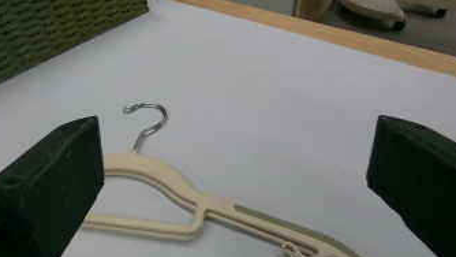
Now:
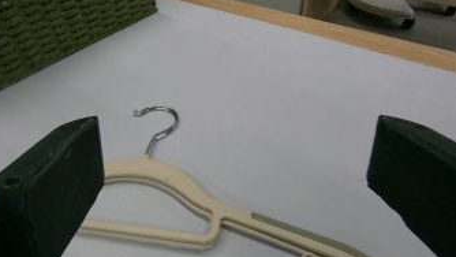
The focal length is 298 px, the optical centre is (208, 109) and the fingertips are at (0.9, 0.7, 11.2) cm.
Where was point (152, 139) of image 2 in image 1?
[140, 134]
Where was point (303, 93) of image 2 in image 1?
[291, 92]
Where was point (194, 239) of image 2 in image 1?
[178, 231]
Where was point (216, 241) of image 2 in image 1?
[200, 232]
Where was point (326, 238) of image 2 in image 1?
[306, 228]
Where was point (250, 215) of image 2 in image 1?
[233, 207]
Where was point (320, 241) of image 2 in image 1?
[299, 231]
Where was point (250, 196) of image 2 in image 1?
[238, 191]
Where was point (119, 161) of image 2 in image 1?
[107, 156]
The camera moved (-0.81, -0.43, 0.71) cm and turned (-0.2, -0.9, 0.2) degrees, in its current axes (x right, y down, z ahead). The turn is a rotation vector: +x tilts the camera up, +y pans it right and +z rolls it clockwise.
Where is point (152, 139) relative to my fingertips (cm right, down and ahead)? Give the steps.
Match in image 1: (140, 134)
Lens distortion: small
Without the rotation = (140, 134) rotated by (0.2, 0.9, -0.2) degrees = (145, 133)
Shift in x = 145 - 152 = -7 px, too small to triangulate
Depth by eye ≈ 30.2 cm
Right of the camera = (x - centre x) × depth / focal length = (152 - 208) × 30.2 / 298 = -5.7 cm
Down from the camera = (y - centre y) × depth / focal length = (139 - 109) × 30.2 / 298 = 3.0 cm
Offset = (right, down, depth) - fingertips = (-5.7, 3.0, 30.2) - (0.9, 0.7, 11.2) = (-6.6, 2.3, 19.0) cm
Between the fingers? no
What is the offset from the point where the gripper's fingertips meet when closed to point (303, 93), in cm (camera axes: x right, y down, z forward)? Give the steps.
Match in image 1: (291, 92)
Lens distortion: small
Without the rotation = (291, 92) rotated by (0.2, 0.9, -0.2) degrees = (296, 91)
Shift in x = 296 - 303 = -7 px, too small to triangulate
Depth by eye ≈ 34.4 cm
Right of the camera = (x - centre x) × depth / focal length = (303 - 208) × 34.4 / 298 = 11.0 cm
Down from the camera = (y - centre y) × depth / focal length = (93 - 109) × 34.4 / 298 = -1.8 cm
Offset = (right, down, depth) - fingertips = (11.0, -1.8, 34.4) - (0.9, 0.7, 11.2) = (10.1, -2.5, 23.2) cm
Between the fingers? no
